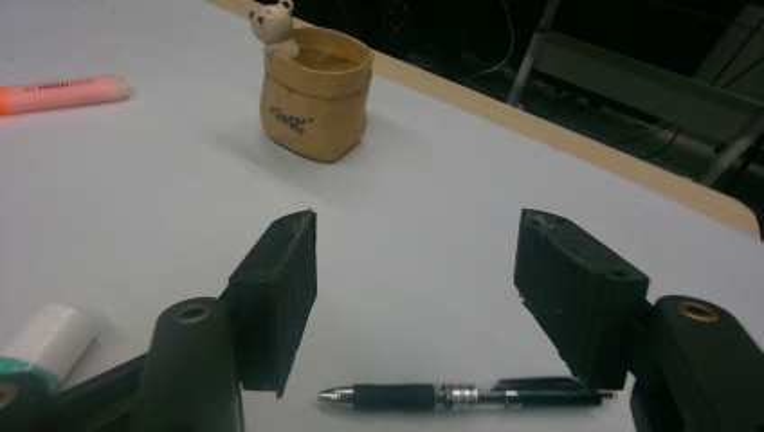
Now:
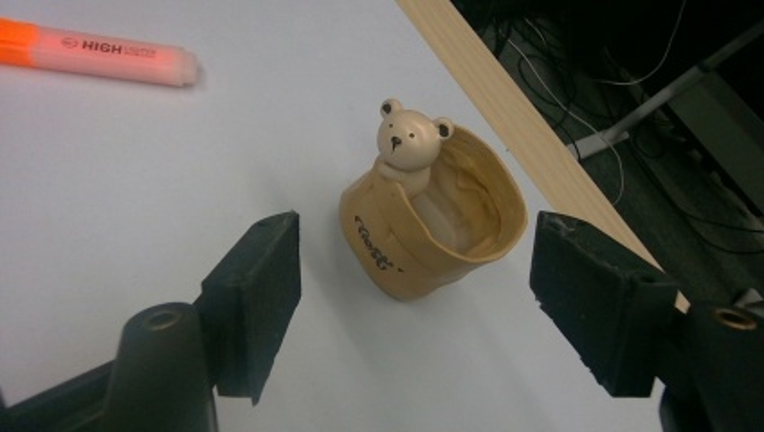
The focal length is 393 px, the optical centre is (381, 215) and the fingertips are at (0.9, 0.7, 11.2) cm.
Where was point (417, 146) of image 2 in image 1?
[274, 18]
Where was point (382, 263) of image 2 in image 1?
[299, 126]
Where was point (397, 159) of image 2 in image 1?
[267, 33]
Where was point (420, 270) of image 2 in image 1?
[324, 105]
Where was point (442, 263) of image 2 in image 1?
[330, 89]
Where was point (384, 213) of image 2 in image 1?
[282, 81]
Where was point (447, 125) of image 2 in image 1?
[289, 2]
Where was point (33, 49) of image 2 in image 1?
[4, 101]
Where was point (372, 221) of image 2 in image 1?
[279, 97]
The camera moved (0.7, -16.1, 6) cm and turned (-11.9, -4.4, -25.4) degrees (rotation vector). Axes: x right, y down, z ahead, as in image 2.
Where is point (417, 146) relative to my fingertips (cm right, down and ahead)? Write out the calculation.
In image 1: (274, 18)
Lens distortion: small
Corrected for the turn = (274, 18) rotated by (11.9, 4.4, 25.4) degrees = (418, -119)
Disparity in y = -119 - 146 = -265 px
Pixels from centre = -119 - 215 = -334 px
Depth = (focal length * move down - pixels from centre * move ahead) / disparity = (393 * (-16.1) - (-334) * 6) / (-265) = (-6327.3 - (-2004)) / (-265) = -4323.3 / (-265) = 16.3 cm
Right of the camera = (x - centre x) * depth / focal length = (417 - 381) * 16.3 / 393 = 1.5 cm
Down from the camera = (y - centre y) * depth / focal length = (146 - 215) * 16.3 / 393 = -2.9 cm
Offset = (right, down, depth) - fingertips = (1.5, -2.9, 16.3) - (0.9, 0.7, 11.2) = (0.6, -3.6, 5.1) cm
Is that point where the fingertips would close? no
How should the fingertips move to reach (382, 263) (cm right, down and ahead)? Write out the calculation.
In image 1: (299, 126)
Lens distortion: small
Corrected for the turn = (299, 126) rotated by (11.9, 4.4, 25.4) degrees = (392, 16)
Disparity in y = 16 - 263 = -247 px
Pixels from centre = 16 - 215 = -199 px
Depth = (focal length * move down - pixels from centre * move ahead) / disparity = (393 * (-16.1) - (-199) * 6) / (-247) = (-6327.3 - (-1194)) / (-247) = -5133.3 / (-247) = 20.8 cm
Right of the camera = (x - centre x) * depth / focal length = (382 - 381) * 20.8 / 393 = 0.1 cm
Down from the camera = (y - centre y) * depth / focal length = (263 - 215) * 20.8 / 393 = 2.5 cm
Offset = (right, down, depth) - fingertips = (0.1, 2.5, 20.8) - (0.9, 0.7, 11.2) = (-0.8, 1.8, 9.6) cm
Is that point where the fingertips would close? no
